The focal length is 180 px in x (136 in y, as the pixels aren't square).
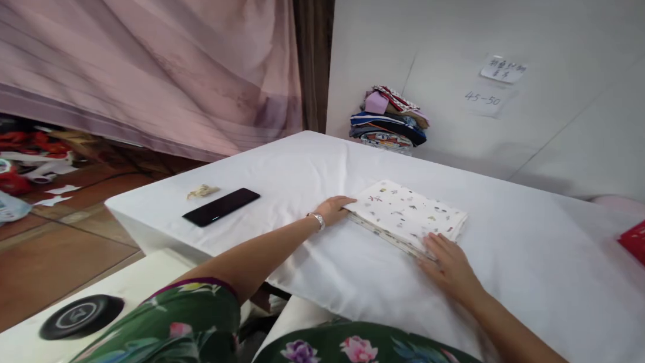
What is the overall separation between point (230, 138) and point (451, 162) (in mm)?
1472

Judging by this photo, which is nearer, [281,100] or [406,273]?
[406,273]

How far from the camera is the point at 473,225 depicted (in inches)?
17.09

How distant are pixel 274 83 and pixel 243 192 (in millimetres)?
1246

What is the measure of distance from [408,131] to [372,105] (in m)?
0.278

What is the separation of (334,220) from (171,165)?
1625 mm

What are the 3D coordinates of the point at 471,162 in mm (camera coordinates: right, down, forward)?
(1103, -189, 1144)

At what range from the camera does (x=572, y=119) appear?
2.356 feet

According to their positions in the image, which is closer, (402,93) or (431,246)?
(431,246)

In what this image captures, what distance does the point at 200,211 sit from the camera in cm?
53.1

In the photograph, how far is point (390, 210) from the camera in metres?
0.474

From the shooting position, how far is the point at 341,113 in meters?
1.244

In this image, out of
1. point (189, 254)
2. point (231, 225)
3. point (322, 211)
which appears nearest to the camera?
point (322, 211)

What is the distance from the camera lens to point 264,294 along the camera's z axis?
3.062ft

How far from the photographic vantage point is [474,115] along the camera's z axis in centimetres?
93.8

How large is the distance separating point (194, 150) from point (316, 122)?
3.605 feet

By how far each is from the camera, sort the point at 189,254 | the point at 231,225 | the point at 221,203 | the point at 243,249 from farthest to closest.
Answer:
the point at 189,254
the point at 221,203
the point at 231,225
the point at 243,249

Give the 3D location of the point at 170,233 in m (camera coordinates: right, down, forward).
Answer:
(-0.320, 0.151, 0.491)

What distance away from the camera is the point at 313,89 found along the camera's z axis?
161.1cm

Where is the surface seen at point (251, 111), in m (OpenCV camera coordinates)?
(-0.419, -0.583, 1.276)

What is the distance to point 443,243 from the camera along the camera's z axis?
1.084 feet

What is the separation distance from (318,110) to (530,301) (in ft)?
6.257

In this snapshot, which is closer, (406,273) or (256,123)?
(406,273)
